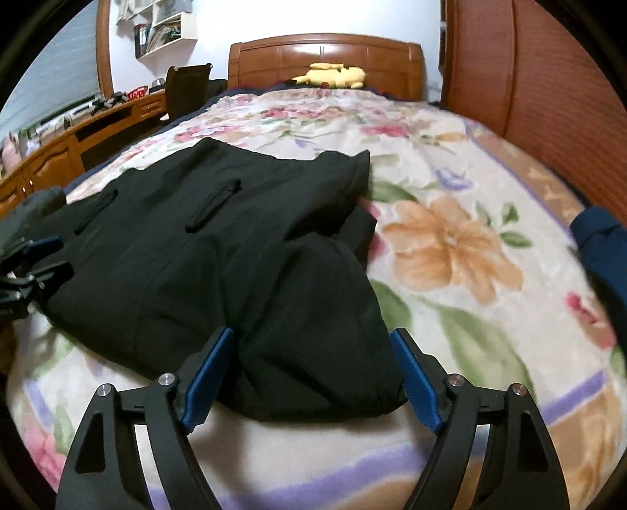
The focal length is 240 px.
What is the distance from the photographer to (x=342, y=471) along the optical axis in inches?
3.23

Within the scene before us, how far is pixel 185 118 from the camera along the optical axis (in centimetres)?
91.8

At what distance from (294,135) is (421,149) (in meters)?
0.263

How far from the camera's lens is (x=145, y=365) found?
10.1 cm

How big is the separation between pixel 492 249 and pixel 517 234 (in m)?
0.068

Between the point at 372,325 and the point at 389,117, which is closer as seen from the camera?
the point at 372,325

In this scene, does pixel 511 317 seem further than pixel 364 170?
No

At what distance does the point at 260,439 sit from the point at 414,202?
25.7 cm

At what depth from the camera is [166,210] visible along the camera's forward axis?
19.8 centimetres

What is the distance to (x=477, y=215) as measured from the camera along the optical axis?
23.7 cm

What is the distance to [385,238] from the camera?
20.3 centimetres

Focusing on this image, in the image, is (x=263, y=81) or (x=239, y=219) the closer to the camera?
(x=239, y=219)

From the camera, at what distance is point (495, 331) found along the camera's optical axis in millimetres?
133

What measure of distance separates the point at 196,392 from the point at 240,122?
0.799 metres

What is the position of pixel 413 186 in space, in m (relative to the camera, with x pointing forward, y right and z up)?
(0.276, 0.126, 0.104)

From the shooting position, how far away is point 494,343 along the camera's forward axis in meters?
0.127

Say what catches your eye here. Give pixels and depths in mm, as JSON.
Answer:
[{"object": "floral bedspread", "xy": [471, 243], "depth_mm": 200}]

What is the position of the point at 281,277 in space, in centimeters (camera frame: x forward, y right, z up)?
(12.0, -1.5, -0.4)
